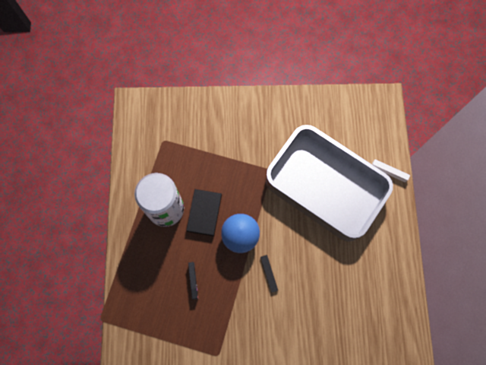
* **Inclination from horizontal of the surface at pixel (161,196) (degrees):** 0
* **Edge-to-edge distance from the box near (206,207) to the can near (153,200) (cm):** 1.2
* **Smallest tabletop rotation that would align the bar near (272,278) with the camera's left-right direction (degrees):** 73
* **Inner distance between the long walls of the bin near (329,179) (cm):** 12.1
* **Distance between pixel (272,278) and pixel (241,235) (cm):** 10.3
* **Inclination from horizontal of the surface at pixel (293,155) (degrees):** 0
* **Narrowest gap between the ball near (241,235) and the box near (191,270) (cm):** 6.2
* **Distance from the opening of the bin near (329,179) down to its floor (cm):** 3.9
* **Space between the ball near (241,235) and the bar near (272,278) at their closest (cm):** 2.4
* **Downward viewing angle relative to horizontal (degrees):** 75
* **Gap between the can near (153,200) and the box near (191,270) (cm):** 7.5
